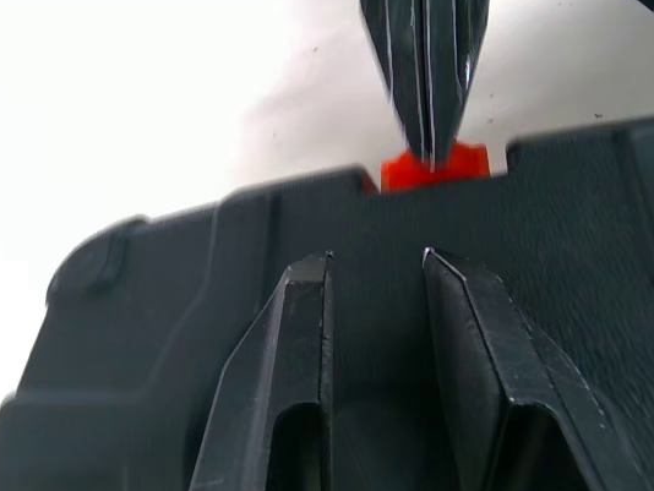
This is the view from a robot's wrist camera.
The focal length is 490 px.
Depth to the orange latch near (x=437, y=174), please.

The camera is 11.4 centimeters from the orange latch near (x=437, y=174).

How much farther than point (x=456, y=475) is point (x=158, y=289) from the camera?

My estimate is 4.9 centimeters.

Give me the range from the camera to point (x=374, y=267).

I'd say 10.6 centimeters.

